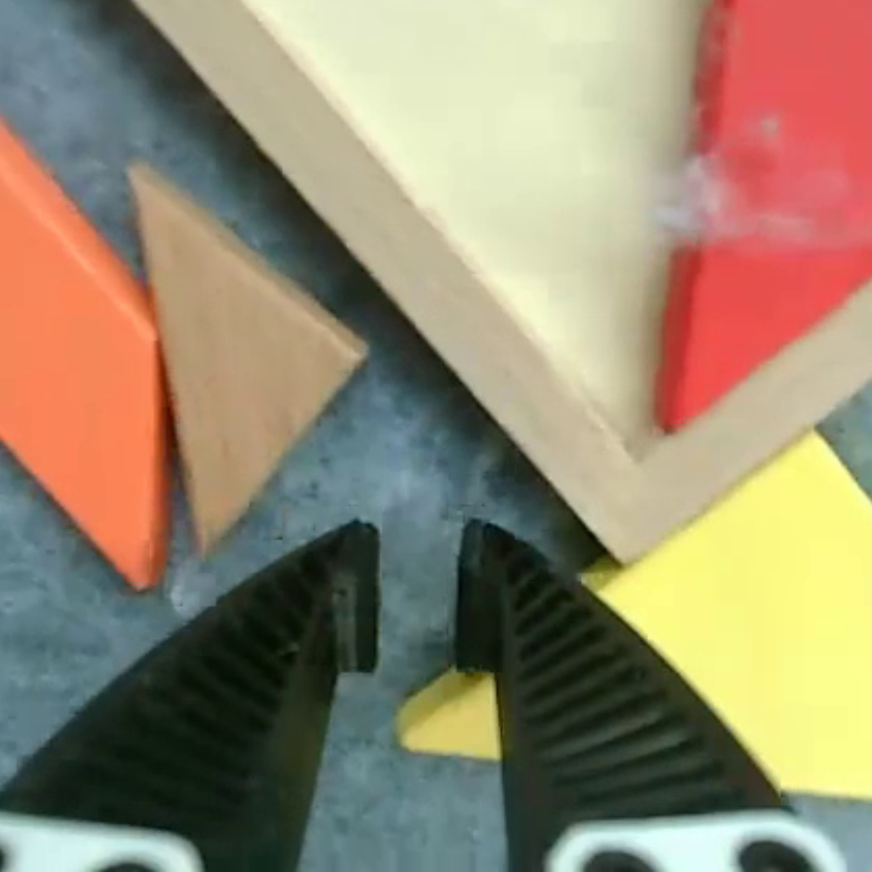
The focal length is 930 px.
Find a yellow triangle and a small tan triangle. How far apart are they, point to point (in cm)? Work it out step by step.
Yellow triangle: pixel (792, 603), depth ≈ 12.3 cm
Small tan triangle: pixel (256, 353), depth ≈ 11.3 cm
Gap across the image ≈ 7.5 cm
Depth gap = 12.3 - 11.3 = 1.0 cm
Straight-line distance = √(gap across the image² + depth gap²) = √(7.5² + 1.0²) = 7.6 cm
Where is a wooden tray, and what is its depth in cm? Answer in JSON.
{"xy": [459, 52], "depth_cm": 11.2}
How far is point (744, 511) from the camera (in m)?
0.120
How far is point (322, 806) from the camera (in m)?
0.138
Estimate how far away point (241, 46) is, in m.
0.109
